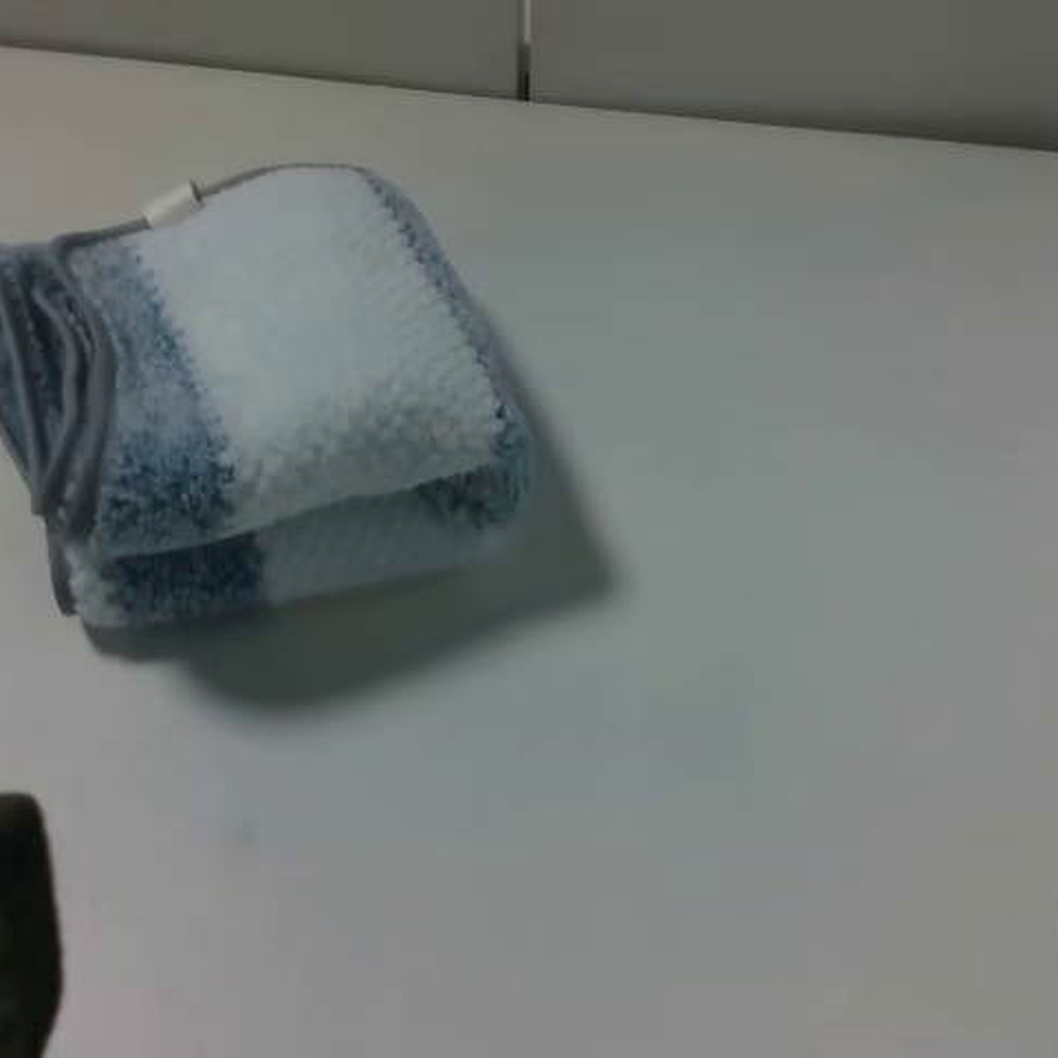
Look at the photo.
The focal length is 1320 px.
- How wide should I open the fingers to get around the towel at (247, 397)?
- Approximately 16.3cm.
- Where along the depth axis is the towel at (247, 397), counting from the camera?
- Approximately 41.7cm.
